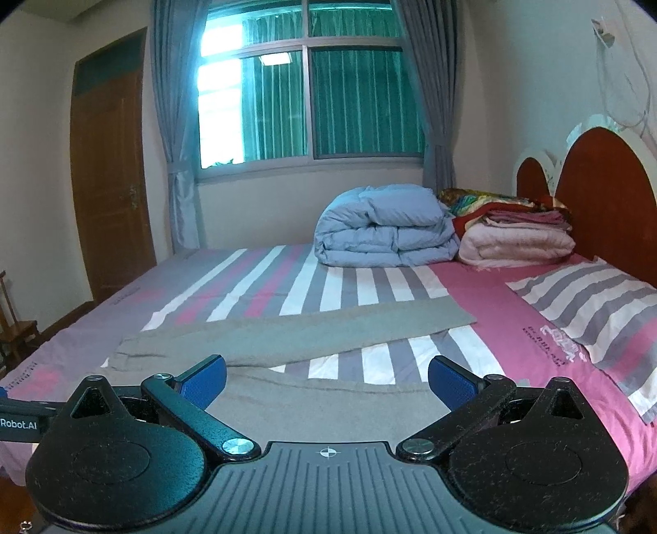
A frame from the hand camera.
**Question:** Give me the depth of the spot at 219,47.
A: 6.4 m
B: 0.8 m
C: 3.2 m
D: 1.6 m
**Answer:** D

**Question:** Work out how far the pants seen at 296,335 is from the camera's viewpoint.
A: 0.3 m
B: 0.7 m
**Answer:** B

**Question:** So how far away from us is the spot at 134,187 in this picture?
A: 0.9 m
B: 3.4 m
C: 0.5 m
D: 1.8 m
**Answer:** D

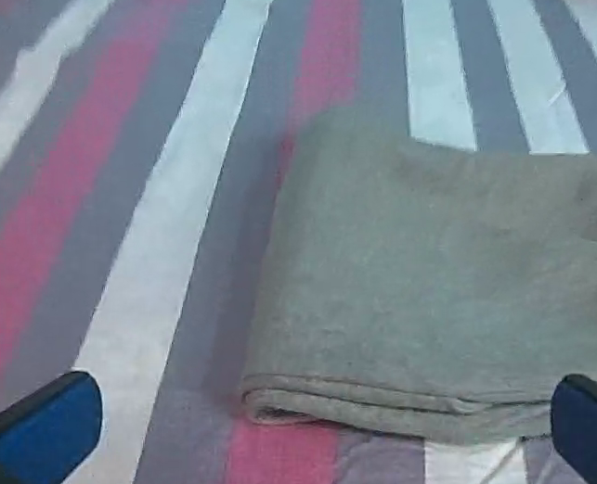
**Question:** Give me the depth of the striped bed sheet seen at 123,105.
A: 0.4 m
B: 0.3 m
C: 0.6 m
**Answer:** C

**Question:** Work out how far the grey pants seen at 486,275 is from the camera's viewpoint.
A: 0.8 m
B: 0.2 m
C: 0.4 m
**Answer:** C

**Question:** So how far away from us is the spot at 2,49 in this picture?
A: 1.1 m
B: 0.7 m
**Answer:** B

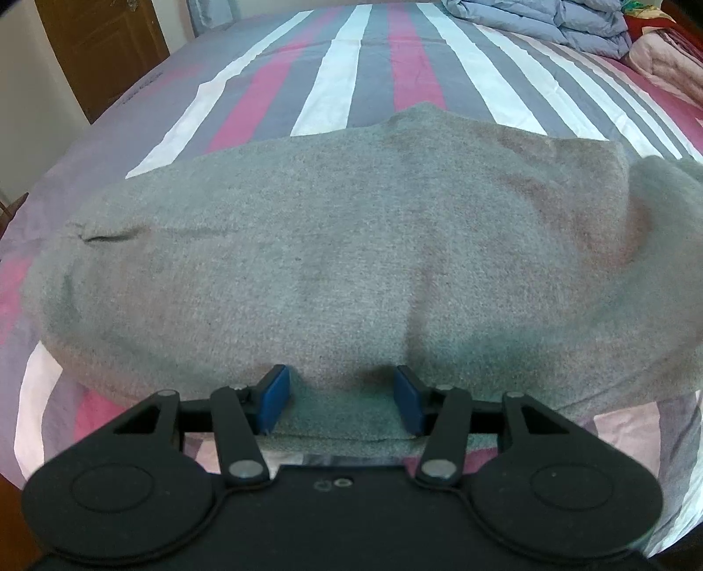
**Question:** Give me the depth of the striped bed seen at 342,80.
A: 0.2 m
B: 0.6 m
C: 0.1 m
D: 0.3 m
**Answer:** D

